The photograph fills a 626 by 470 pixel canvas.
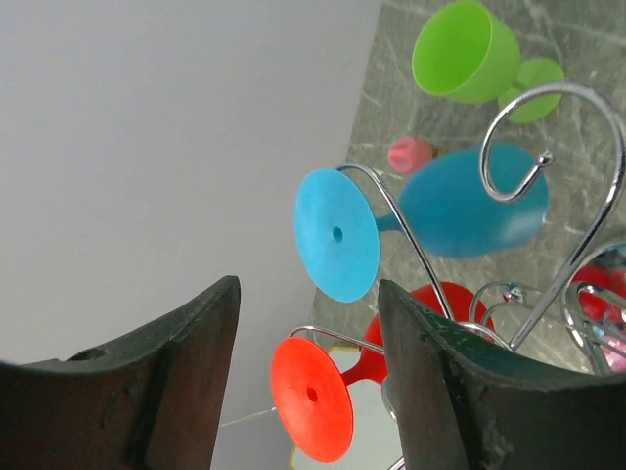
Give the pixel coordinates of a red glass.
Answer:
(311, 397)

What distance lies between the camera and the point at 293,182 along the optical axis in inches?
26.20

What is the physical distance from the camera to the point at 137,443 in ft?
0.236

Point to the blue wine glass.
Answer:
[469,215]

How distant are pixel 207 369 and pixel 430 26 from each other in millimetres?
386

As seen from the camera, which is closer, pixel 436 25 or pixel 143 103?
pixel 436 25

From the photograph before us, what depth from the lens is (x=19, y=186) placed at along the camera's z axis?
0.446m

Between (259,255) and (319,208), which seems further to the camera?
(259,255)

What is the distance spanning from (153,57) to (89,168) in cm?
16.2

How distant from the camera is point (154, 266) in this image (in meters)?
0.574

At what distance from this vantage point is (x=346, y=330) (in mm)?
705

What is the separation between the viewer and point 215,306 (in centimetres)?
11.7

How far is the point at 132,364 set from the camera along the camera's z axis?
2.68 inches

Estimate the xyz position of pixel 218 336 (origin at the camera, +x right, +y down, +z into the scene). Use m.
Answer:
(-0.029, 0.031, 0.119)

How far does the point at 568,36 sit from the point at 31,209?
65.3 cm

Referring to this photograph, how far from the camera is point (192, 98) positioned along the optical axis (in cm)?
52.3

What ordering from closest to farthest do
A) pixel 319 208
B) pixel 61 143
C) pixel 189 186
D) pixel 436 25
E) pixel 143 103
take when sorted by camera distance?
1. pixel 319 208
2. pixel 436 25
3. pixel 61 143
4. pixel 143 103
5. pixel 189 186

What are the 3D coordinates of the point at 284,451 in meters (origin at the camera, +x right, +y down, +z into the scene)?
(-0.053, 0.405, 0.720)

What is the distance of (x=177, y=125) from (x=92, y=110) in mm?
104
